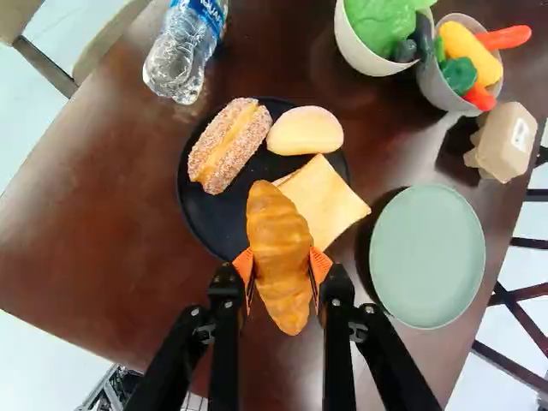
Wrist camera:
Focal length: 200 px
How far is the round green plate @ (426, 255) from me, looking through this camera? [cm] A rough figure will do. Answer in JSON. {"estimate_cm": 37}
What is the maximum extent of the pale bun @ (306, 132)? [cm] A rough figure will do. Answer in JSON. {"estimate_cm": 10}
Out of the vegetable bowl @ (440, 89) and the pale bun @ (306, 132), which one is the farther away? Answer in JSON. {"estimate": "vegetable bowl"}
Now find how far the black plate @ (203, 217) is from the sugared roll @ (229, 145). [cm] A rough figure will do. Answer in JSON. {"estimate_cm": 10}
